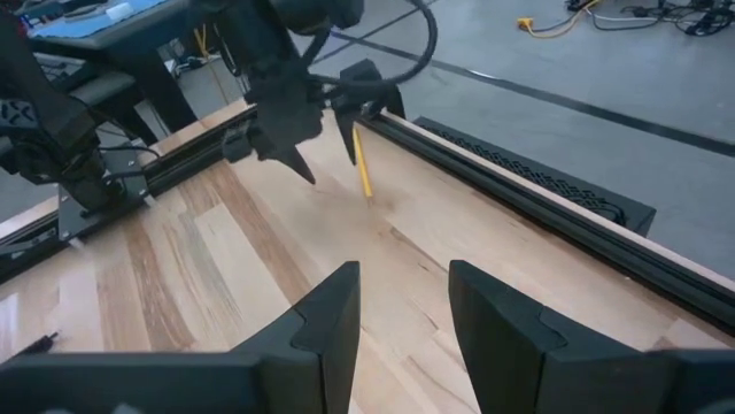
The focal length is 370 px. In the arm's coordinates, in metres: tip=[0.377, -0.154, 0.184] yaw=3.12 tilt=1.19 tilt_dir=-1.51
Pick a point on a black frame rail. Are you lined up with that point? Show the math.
Black frame rail: pixel (705, 298)
Spot straight below the gripper: below the picture
Offset right in the picture ≈ 0.196 m
Offset up in the picture ≈ 0.083 m
Picture right, in the arm's axes = (cos(yaw), sin(yaw)) = (cos(3.12), sin(3.12)) = (-1.000, 0.022)
Picture up, in the arm's axes = (-sin(yaw), cos(yaw)) = (-0.022, -1.000)
Move = offset right × picture right + offset up × picture up = 0.196 × (-1.000, 0.022) + 0.083 × (-0.022, -1.000) = (-0.198, -0.079) m
Target = tip + move = (0.377, -0.154) + (-0.198, -0.079) = (0.179, -0.233) m
Distance to move = √((-0.198)² + (-0.079)²) = 0.213 m
Lined up (within 0.02 m)? 0.213 ≥ 0.02, so no
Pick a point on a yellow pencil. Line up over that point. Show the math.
Yellow pencil: pixel (365, 185)
Spot straight below the gripper: below the picture
Offset right in the picture ≈ -0.055 m
Offset up in the picture ≈ 0.284 m
Picture right, in the arm's axes = (cos(yaw), sin(yaw)) = (cos(3.12), sin(3.12)) = (-1.000, 0.022)
Picture up, in the arm's axes = (-sin(yaw), cos(yaw)) = (-0.022, -1.000)
Move = offset right × picture right + offset up × picture up = -0.055 × (-1.000, 0.022) + 0.284 × (-0.022, -1.000) = (0.049, -0.285) m
Target = tip + move = (0.377, -0.154) + (0.049, -0.285) = (0.426, -0.439) m
Distance to move = √(0.049² + (-0.285)²) = 0.289 m
Lined up already (within 0.02 m)? 0.289 ≥ 0.02, so no
